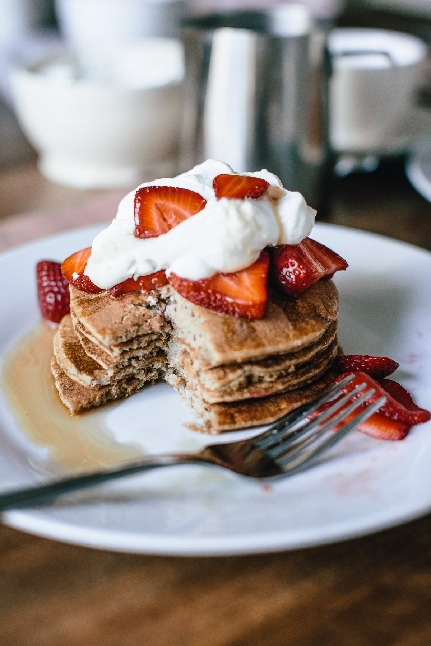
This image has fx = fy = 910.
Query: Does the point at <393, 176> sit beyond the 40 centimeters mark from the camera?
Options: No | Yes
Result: Yes
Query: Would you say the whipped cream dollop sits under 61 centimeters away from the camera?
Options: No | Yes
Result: Yes
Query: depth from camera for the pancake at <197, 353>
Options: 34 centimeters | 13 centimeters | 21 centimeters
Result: 34 centimeters
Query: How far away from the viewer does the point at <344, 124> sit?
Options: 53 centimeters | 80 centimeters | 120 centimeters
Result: 53 centimeters
